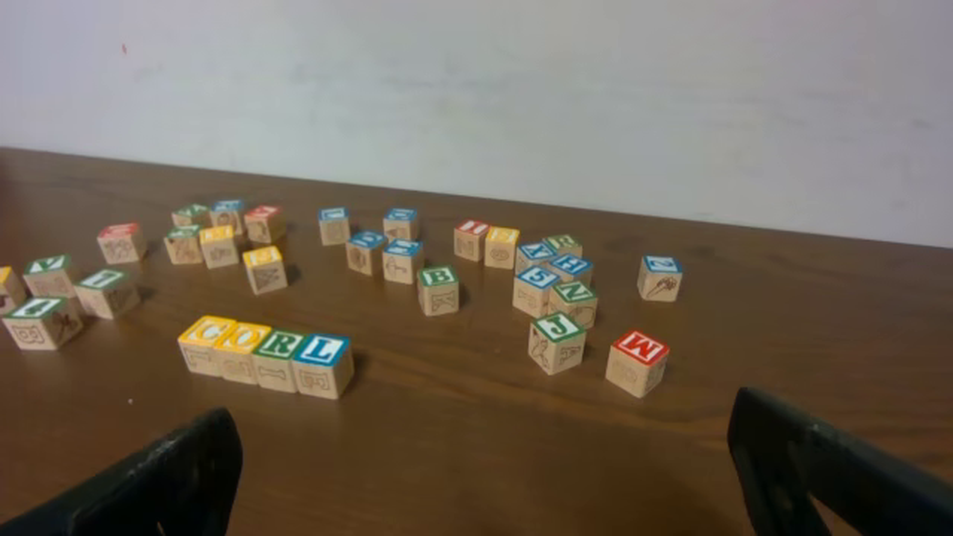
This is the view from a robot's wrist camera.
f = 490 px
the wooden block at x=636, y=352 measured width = 38 mm
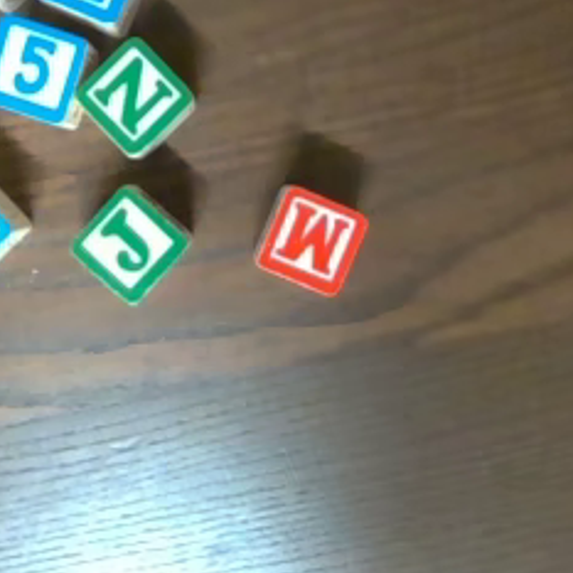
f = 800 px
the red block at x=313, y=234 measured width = 32 mm
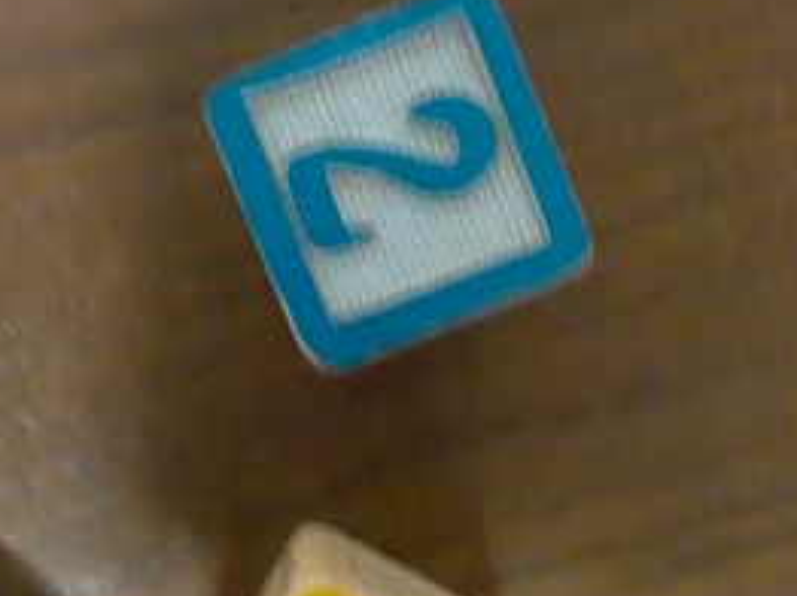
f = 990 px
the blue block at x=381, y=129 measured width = 30 mm
